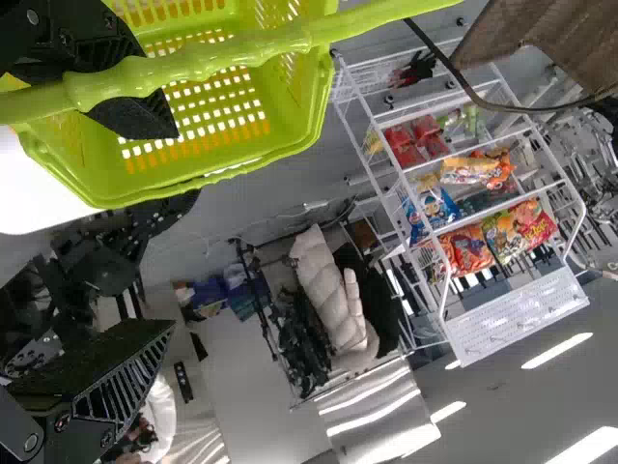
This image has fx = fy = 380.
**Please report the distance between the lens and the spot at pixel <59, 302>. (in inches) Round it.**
15 inches

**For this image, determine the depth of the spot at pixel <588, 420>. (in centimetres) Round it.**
359 centimetres

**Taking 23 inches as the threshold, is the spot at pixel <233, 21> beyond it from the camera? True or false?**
False

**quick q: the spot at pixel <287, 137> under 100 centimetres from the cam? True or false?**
True

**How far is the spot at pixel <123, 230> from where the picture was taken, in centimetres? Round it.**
43 centimetres

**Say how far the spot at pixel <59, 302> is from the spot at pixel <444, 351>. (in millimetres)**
8976 millimetres

